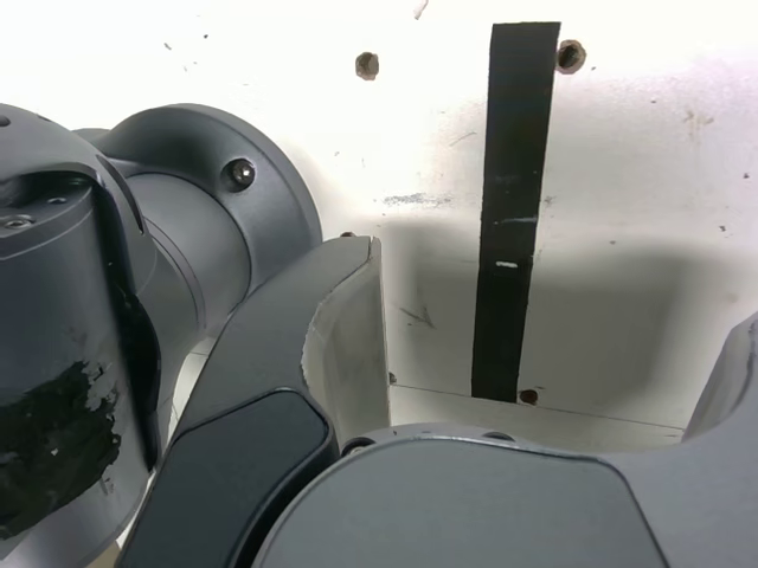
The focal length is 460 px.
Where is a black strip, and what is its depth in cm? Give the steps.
Location: (516, 202)
Endpoints: (482, 206), (537, 212)
Size in the image = sqrt((537 - 482)^2 + (212 - 206)^2) = 55 px
Physical size: about 2.0 cm
Depth = focal length * physical size / size in the image = 460 * 2.0 / 55 = 16.7 cm
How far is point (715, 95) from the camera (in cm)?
13.5
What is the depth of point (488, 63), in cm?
14.6
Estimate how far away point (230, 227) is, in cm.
17.4
